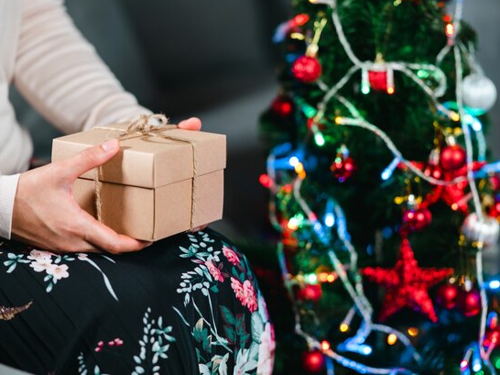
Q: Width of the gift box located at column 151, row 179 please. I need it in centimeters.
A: My estimate is 11.6 centimeters.
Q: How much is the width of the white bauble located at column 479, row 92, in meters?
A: I'd say 0.048 meters.
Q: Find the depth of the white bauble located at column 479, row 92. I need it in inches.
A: Approximately 63.2 inches.
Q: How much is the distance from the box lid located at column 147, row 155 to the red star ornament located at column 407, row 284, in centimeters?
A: Looks like 58.1 centimeters.
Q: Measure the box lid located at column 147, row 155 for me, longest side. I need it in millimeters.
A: My estimate is 176 millimeters.
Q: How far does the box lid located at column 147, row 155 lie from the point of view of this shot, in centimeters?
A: The depth is 121.8 centimeters.
